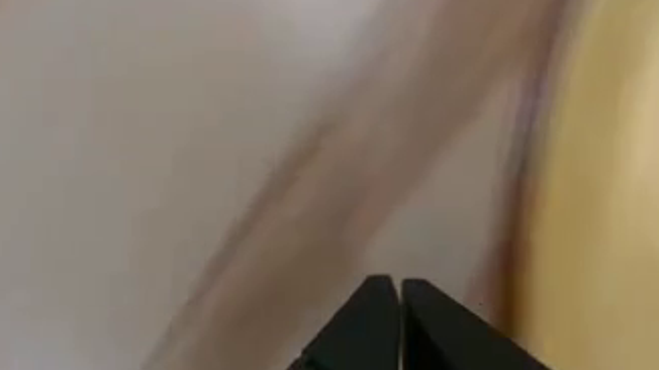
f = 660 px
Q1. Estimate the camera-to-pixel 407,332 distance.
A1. About 0.091 metres.

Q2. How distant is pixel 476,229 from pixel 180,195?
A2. Straight line: 0.062 metres.

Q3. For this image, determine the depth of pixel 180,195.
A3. About 0.135 metres from the camera.

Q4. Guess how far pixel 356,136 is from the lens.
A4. Its depth is about 0.137 metres.

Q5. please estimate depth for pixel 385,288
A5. I'd estimate 0.102 metres.

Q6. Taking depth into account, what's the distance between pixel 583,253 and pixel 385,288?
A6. It's about 0.054 metres.

